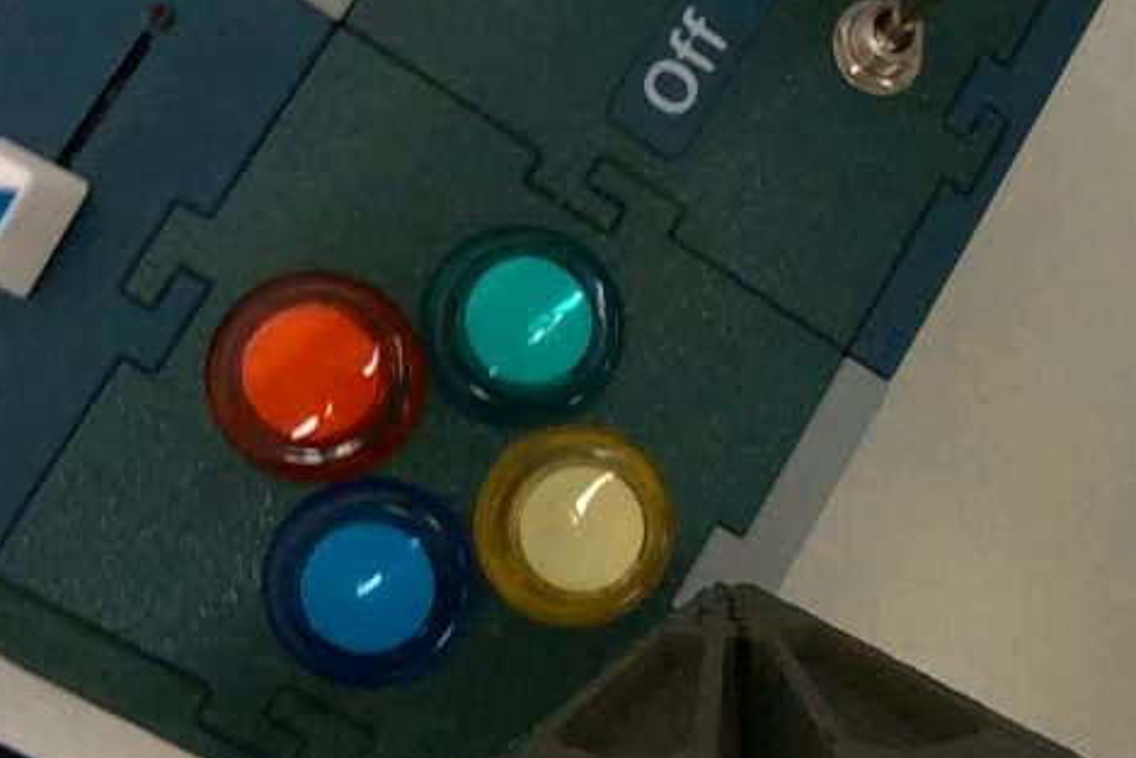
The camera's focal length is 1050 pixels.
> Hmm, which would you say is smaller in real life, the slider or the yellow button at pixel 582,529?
slider
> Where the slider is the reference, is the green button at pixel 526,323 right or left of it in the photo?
right
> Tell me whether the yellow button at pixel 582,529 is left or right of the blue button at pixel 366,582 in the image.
right
